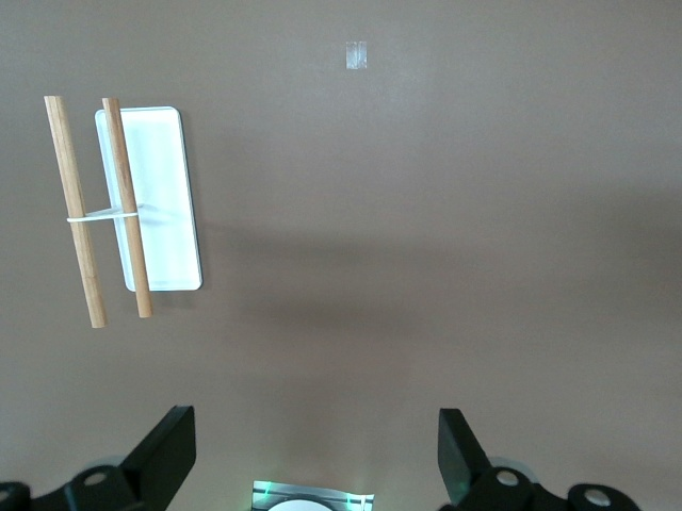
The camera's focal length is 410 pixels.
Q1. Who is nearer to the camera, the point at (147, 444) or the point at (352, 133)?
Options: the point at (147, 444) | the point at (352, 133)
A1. the point at (147, 444)

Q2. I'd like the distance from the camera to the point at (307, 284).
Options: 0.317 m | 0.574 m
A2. 0.574 m

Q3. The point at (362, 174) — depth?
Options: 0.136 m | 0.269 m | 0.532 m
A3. 0.532 m

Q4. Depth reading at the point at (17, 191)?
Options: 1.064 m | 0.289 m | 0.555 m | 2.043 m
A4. 0.555 m

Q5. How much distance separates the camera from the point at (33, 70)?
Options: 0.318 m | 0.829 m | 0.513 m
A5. 0.513 m

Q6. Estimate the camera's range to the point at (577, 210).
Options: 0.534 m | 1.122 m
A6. 0.534 m

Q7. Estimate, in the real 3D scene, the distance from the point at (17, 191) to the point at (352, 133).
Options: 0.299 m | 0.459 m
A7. 0.459 m

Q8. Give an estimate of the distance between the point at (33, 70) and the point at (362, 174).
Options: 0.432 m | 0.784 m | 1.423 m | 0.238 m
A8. 0.432 m

